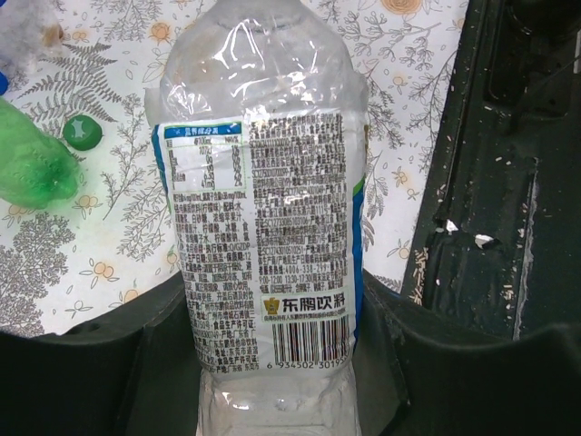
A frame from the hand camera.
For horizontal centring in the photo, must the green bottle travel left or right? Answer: right
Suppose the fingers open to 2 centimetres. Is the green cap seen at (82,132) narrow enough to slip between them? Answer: No
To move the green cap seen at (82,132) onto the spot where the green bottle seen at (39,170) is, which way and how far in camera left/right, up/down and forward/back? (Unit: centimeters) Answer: 0.4 left; 4.0 down; 4.9 back
